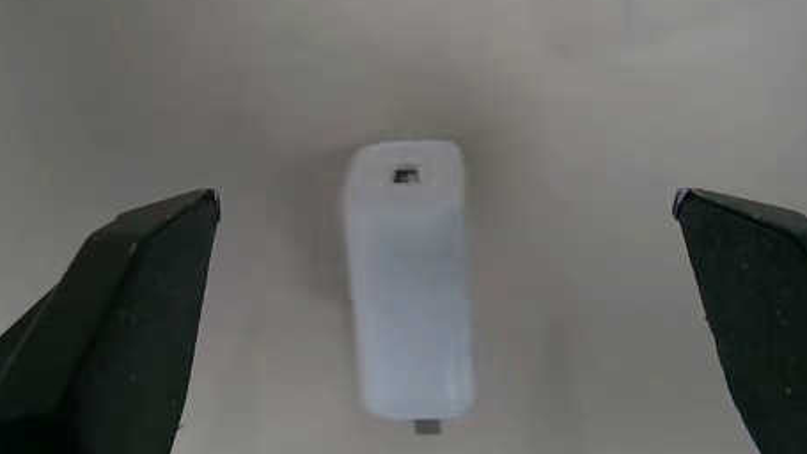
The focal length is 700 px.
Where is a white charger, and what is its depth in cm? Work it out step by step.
Location: (410, 284)
Edges: (401, 140), (414, 420)
Span in the image = √((414 − 401)² + (420 − 140)²) = 280 px
True span ≈ 5.6 cm
Distance = focal length × true span ÷ span in the image = 700 × 5.6 ÷ 280 = 14.0 cm
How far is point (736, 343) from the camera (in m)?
0.088
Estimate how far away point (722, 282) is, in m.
0.092
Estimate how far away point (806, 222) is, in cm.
8.0
